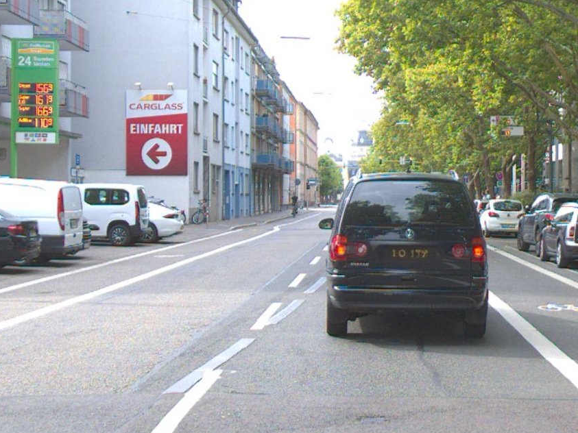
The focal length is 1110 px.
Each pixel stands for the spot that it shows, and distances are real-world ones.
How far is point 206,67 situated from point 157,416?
55.5 m

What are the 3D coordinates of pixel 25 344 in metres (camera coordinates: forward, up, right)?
(11.69, -1.24, -2.67)

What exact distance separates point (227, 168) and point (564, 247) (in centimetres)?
4635

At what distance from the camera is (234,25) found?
7281 centimetres

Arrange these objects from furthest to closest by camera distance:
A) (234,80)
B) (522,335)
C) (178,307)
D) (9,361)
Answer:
(234,80) → (178,307) → (522,335) → (9,361)

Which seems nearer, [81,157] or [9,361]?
[9,361]

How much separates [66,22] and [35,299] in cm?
3199

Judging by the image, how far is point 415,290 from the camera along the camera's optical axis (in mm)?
10895

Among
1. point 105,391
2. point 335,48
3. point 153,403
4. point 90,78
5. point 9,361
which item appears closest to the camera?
point 153,403

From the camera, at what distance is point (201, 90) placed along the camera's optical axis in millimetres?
58787

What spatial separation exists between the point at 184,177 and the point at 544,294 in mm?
39659

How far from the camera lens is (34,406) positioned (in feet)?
27.0

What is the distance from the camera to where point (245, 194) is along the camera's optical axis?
7890 centimetres

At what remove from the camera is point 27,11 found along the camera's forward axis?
41.7 metres

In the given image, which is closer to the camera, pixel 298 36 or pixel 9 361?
pixel 9 361

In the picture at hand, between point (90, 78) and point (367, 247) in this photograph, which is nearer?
point (367, 247)

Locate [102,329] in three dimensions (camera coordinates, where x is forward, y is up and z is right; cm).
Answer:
(1273, -121, -207)

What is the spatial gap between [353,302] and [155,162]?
45246 mm

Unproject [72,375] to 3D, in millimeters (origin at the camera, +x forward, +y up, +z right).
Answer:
(9502, -1268, -1796)

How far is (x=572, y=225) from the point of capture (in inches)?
951

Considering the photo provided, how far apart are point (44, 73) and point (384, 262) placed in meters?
28.6

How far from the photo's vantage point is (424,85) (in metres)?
60.0

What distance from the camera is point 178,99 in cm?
5534
